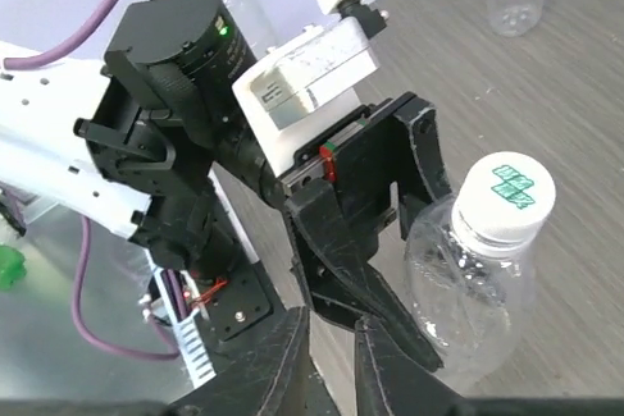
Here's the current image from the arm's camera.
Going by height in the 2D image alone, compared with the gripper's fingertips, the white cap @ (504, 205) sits higher.
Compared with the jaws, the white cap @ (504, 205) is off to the right.
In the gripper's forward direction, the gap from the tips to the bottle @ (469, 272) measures 1.7 inches.
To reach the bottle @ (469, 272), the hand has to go right.
